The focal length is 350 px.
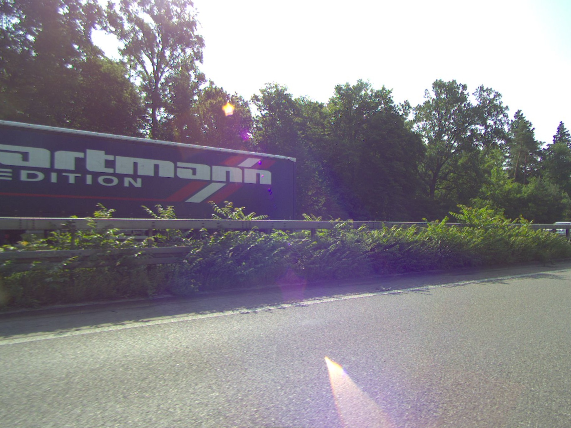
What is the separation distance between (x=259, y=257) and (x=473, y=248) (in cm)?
716

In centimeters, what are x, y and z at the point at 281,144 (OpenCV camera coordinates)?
(-51, -812, 4285)

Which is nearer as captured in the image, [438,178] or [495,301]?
[495,301]

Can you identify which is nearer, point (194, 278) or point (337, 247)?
point (194, 278)

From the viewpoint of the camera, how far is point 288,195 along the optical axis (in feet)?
52.8

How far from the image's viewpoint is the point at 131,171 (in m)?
12.6

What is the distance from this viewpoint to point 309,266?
776 centimetres

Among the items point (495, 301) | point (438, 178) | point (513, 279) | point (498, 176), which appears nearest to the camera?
point (495, 301)

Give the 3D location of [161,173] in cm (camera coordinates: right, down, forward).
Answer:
(-466, -148, 1315)

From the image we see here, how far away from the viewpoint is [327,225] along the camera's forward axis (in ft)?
29.5

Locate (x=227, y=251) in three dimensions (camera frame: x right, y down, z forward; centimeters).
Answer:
(-117, 72, 707)

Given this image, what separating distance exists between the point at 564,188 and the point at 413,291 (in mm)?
90958

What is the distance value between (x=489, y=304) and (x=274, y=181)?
1069 centimetres

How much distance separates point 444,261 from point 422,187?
56.3 meters

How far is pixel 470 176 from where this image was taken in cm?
5128

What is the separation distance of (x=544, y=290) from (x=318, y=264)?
15.3 feet

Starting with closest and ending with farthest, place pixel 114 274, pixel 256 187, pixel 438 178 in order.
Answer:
pixel 114 274 < pixel 256 187 < pixel 438 178

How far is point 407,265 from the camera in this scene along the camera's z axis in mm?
9345

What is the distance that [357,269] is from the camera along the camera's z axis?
27.3 feet

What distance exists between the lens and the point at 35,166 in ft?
36.0

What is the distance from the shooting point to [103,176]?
39.4 ft

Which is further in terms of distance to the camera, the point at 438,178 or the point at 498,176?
the point at 498,176

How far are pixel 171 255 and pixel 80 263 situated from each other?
1.50 m
